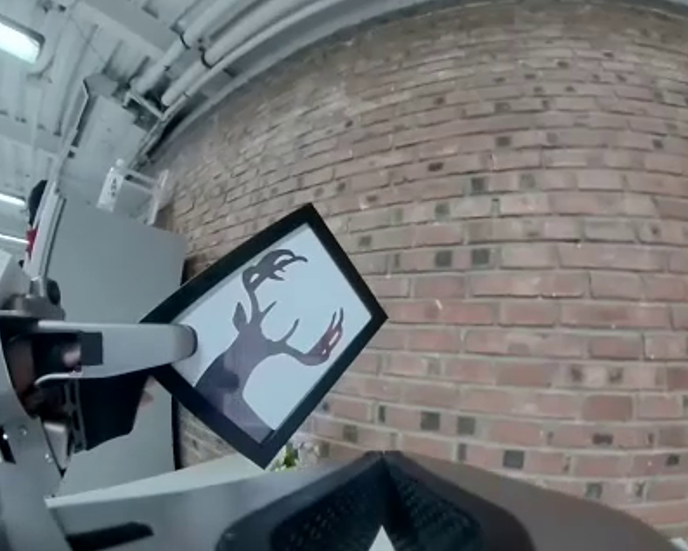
> Can you tell how far pixel x=359, y=233 is from the camera (centimeters)? Tell me briefly.
Close to 67.3cm.
> Compare pixel x=513, y=328 with pixel x=214, y=177: which one is closer to the camera? Answer in a sentence.
That would be pixel x=513, y=328.
> I need to know which is nearer the camera, pixel x=330, y=213 or pixel x=246, y=321. Answer in a sentence.
Pixel x=246, y=321 is nearer the lens.
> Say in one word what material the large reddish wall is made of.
Brick
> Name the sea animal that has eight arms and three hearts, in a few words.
The octopus
> Depth reading at the brick wall near x=600, y=234 (centimeters)? Tell me briefly.
Depth: 37.5cm.
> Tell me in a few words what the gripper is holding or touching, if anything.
A black-framed picture
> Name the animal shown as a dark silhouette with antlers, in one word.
Deer
